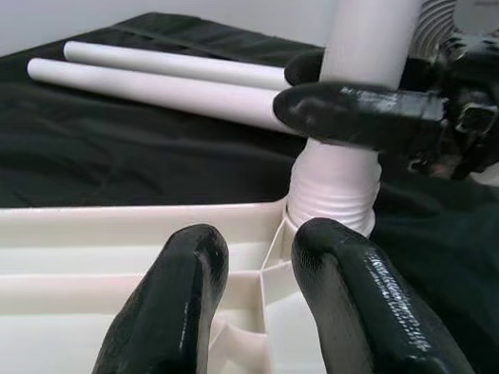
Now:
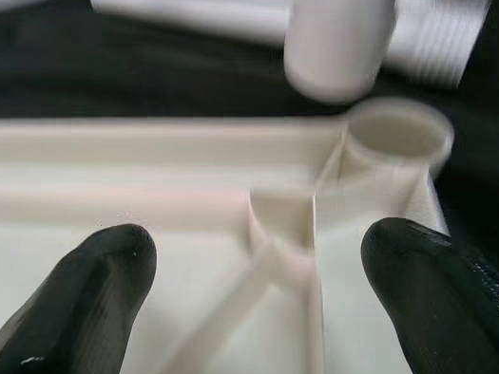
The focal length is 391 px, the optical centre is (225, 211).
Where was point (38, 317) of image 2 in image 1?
on the gripper
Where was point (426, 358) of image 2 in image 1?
on the gripper
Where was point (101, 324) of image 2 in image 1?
on the gripper
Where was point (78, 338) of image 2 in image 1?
on the gripper
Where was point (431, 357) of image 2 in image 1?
on the gripper
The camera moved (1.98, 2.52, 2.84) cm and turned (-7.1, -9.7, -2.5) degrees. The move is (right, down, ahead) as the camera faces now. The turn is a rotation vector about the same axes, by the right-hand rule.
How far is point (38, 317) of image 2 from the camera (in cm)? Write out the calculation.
Match in image 1: it moves with the camera, so can't triangulate
Depth ≈ 6.1 cm
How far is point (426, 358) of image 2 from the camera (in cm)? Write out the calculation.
Match in image 1: it moves with the camera, so can't triangulate
Depth ≈ 7.6 cm
